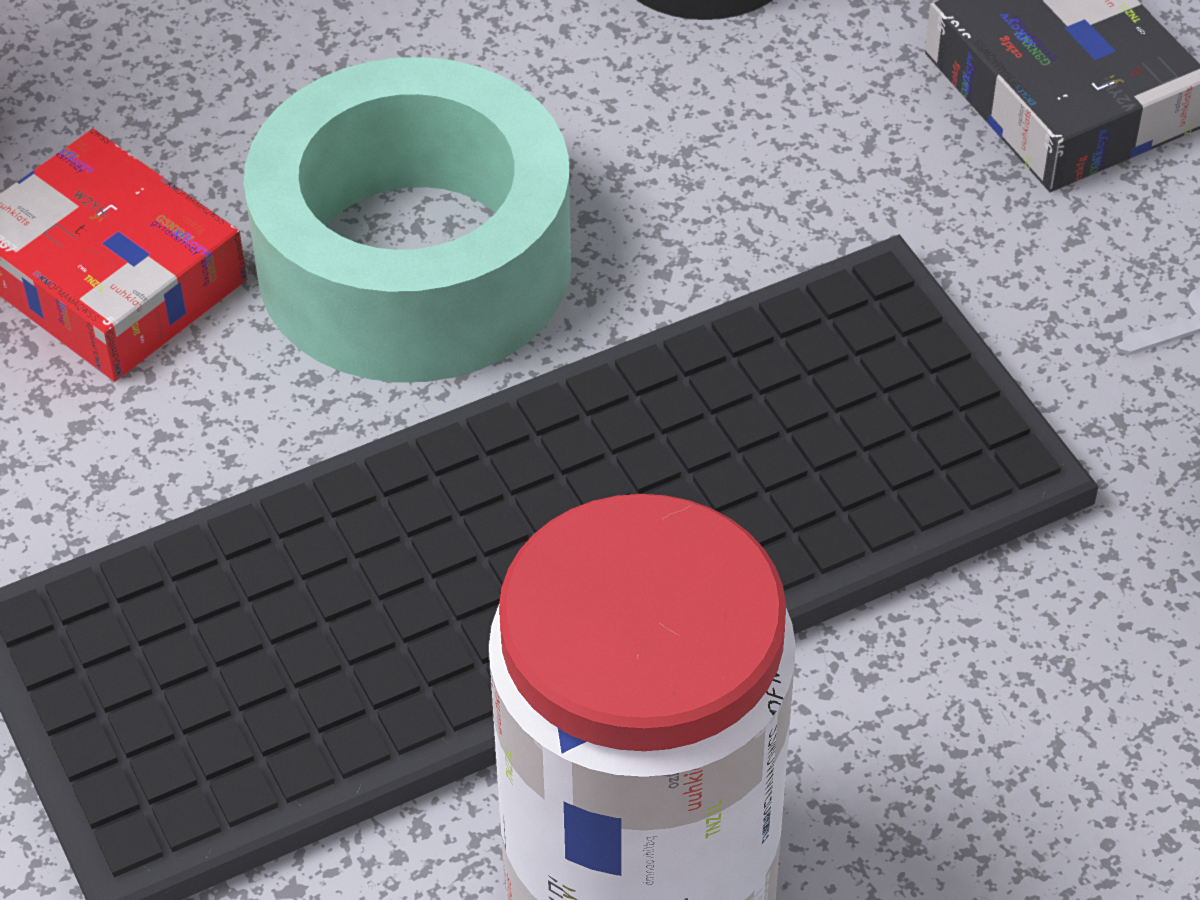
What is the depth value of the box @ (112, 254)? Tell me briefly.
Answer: I'd say 1010 mm.
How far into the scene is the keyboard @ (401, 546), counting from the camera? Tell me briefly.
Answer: 942 mm or so.
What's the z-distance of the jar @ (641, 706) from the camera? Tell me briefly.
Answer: 743 mm or so.
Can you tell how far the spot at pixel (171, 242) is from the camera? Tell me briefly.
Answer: 1013 mm from the camera.
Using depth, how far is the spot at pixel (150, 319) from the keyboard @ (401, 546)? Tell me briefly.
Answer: About 136 mm apart.
